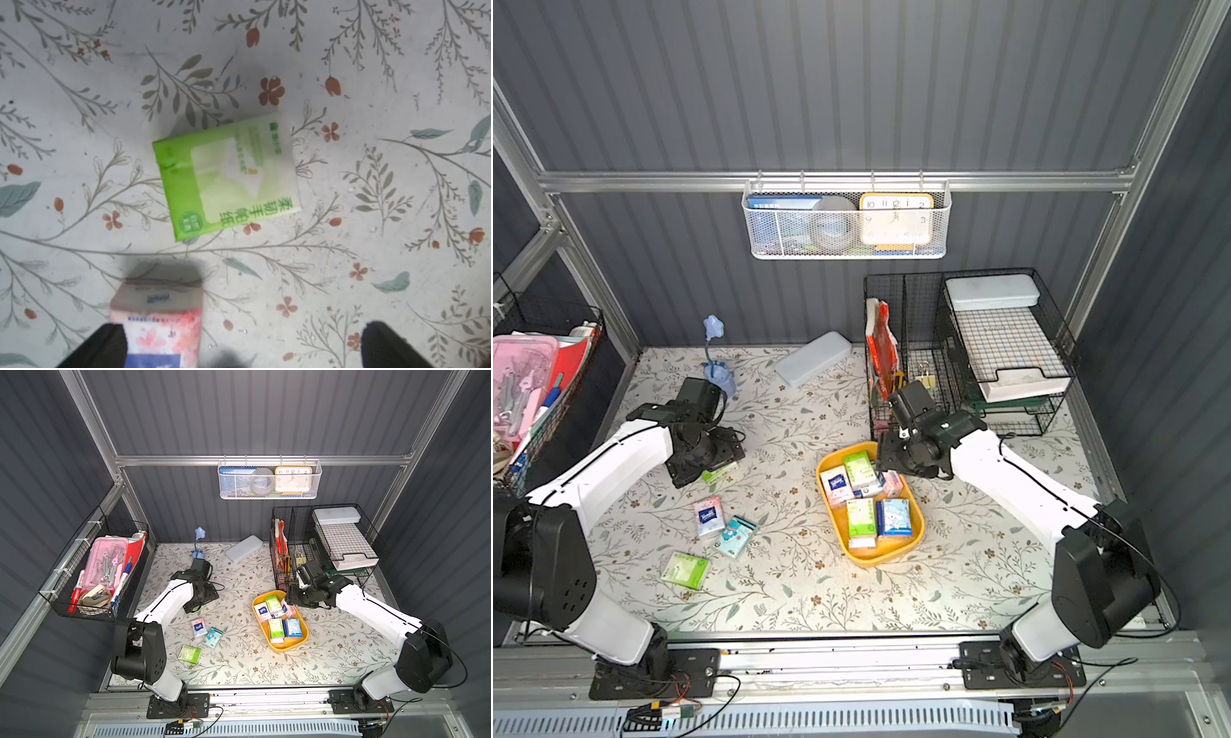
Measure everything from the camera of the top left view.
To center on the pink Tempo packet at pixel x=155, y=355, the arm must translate left.
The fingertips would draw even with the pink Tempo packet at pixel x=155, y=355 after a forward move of 0.034 m.
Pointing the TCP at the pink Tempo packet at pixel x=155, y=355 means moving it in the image down.
